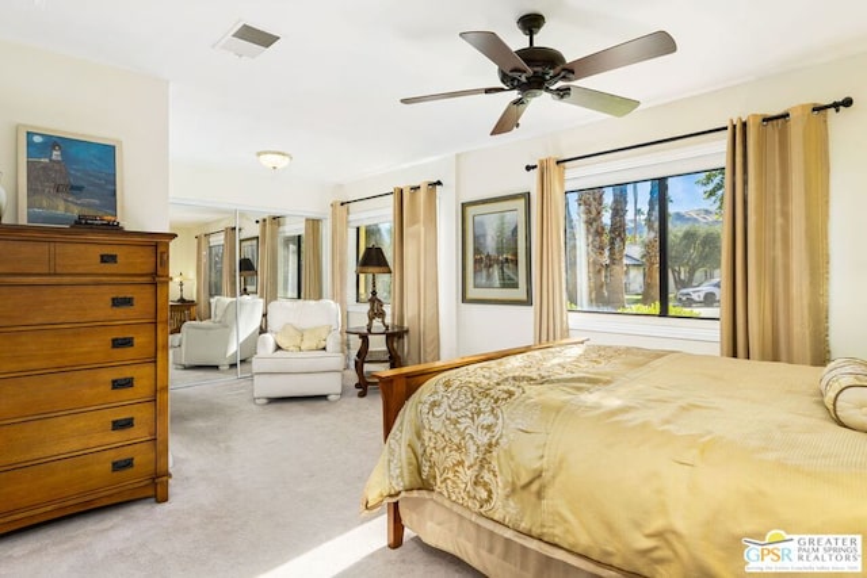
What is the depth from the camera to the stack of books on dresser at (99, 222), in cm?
248.5
